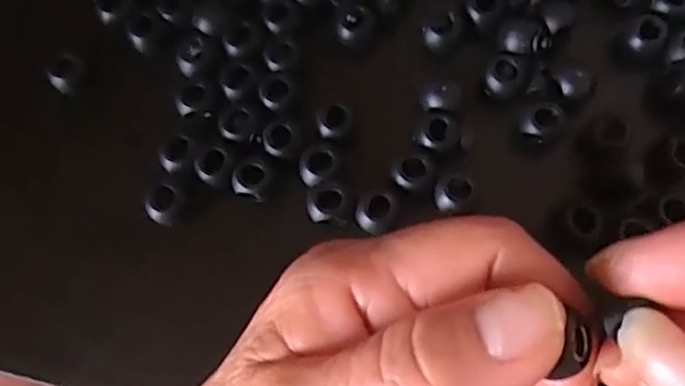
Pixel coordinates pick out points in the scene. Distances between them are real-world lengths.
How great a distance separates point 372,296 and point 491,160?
10.4 centimetres

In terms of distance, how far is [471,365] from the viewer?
4.78 inches

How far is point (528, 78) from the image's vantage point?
22.4 cm

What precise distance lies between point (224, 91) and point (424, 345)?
135 mm

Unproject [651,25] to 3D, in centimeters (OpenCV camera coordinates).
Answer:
(10.6, -5.7, 22.1)

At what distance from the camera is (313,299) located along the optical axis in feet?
0.470

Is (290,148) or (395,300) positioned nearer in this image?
(395,300)

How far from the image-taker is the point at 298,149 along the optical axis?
0.218 m

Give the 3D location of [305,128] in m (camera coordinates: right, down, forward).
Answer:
(-0.013, -0.022, 0.220)

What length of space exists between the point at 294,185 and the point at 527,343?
0.115 m

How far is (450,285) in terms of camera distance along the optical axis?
141 mm

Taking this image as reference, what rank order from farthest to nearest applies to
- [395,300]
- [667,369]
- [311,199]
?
[311,199] > [395,300] > [667,369]

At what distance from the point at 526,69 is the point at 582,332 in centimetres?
11.7

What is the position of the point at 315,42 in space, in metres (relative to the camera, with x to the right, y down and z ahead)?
(-0.010, -0.054, 0.233)

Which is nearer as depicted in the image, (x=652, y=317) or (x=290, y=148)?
(x=652, y=317)

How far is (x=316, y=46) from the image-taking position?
232 mm

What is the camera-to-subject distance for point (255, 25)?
0.232 meters

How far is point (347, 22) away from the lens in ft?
0.768

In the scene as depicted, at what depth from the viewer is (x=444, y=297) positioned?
5.56 inches

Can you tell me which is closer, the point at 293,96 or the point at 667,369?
the point at 667,369

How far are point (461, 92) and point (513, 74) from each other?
0.020m

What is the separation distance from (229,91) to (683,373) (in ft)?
0.540

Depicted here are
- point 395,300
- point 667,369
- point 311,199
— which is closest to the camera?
point 667,369
